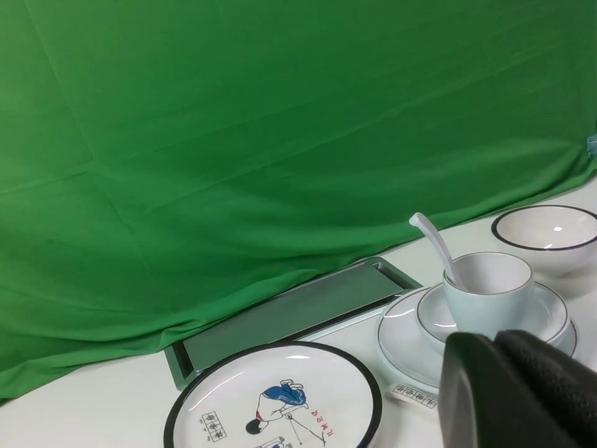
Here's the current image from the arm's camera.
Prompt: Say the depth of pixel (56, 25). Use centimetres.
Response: 53.4 centimetres.

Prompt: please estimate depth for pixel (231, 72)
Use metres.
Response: 0.612 metres.

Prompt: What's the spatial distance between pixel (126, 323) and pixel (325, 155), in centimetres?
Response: 30.8 centimetres.

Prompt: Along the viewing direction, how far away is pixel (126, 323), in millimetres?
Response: 641 millimetres.

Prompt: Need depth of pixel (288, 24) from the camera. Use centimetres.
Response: 62.2 centimetres.

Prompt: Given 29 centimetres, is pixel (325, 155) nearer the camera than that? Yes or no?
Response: No.

